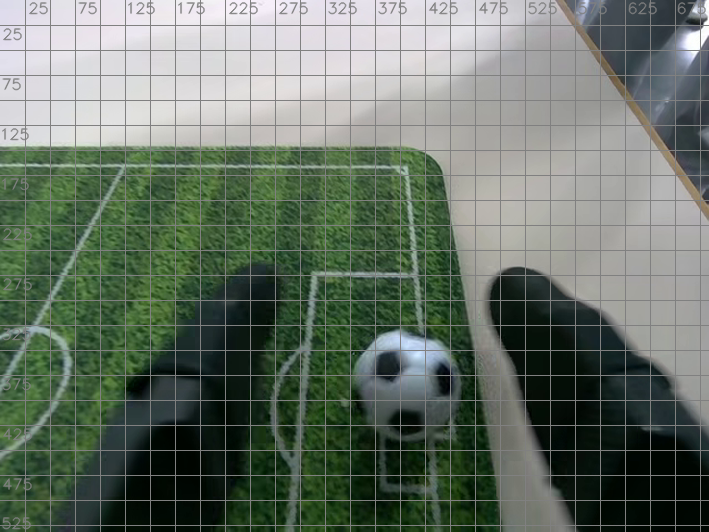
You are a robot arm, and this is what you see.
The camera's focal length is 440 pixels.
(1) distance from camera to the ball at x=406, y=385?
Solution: Approximately 0.09 metres.
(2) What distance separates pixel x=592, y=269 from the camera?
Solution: Approximately 0.14 metres.
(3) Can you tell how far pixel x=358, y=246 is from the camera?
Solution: Approximately 0.15 metres.
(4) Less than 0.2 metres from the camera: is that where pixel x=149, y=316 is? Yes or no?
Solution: Yes.
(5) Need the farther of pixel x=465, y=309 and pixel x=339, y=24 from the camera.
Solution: Pixel x=339, y=24.
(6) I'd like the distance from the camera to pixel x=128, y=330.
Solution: Approximately 0.13 metres.
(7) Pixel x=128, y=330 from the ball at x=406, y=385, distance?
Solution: Approximately 0.09 metres.
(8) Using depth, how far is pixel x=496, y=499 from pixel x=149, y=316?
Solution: Approximately 0.11 metres.
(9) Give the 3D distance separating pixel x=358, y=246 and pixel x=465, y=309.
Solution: Approximately 0.04 metres.
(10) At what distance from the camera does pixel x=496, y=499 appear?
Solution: Approximately 0.10 metres.
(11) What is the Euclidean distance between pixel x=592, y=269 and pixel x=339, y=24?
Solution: Approximately 0.22 metres.
